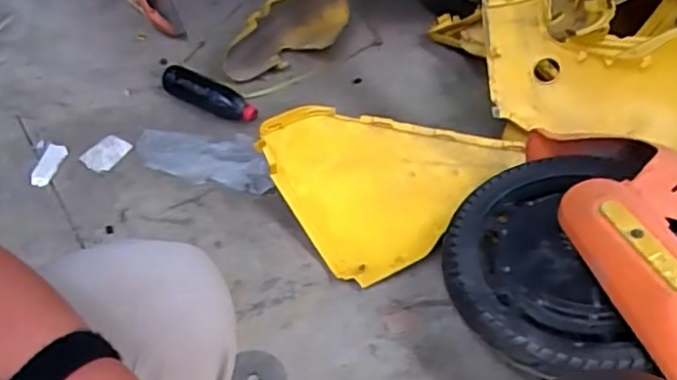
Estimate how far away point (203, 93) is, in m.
1.238
